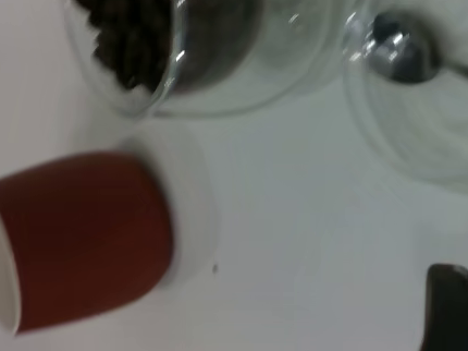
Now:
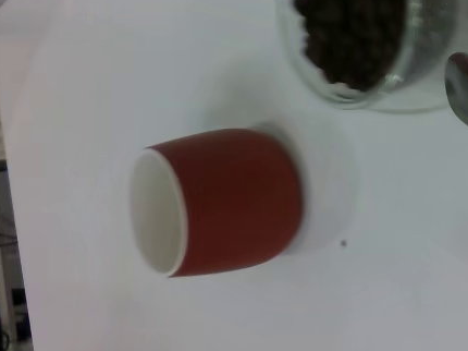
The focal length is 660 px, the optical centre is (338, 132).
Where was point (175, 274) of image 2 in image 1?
[19, 332]
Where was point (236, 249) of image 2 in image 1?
[89, 290]
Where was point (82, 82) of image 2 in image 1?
out of view
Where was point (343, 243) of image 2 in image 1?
[215, 268]
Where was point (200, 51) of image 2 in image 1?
[57, 68]
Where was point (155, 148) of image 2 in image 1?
out of view
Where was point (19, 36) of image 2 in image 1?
out of view
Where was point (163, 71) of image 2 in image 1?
[28, 94]
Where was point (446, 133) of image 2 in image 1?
[296, 132]
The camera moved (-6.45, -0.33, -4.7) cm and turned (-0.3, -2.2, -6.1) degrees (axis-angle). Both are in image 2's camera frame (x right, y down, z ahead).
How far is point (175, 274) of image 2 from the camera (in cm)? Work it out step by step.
Match in image 1: (19, 332)
Lens distortion: small
With the camera's turn undone = (19, 332) rotated by (0.3, 2.2, 6.1) degrees = (31, 292)
Shift in x = 31 − 175 = -144 px
Pixels from centre = 31 − 338 = -307 px
Depth = (focal length × move right − pixels from centre × move ahead) ÷ shift = (660 × (-6.45) − (-307) × (-4.7)) ÷ (-144) = (-4257 − 1442.9) ÷ (-144) = -5699.9 ÷ (-144) = 39.6 cm
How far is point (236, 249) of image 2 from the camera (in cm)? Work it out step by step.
Match in image 1: (89, 290)
Lens distortion: small
With the camera's turn undone = (89, 290) rotated by (0.3, 2.2, 6.1) degrees = (103, 259)
Shift in x = 103 − 236 = -133 px
Pixels from centre = 103 − 338 = -235 px
Depth = (focal length × move right − pixels from centre × move ahead) ÷ shift = (660 × (-6.45) − (-235) × (-4.7)) ÷ (-133) = (-4257 − 1104.5) ÷ (-133) = -5361.5 ÷ (-133) = 40.3 cm
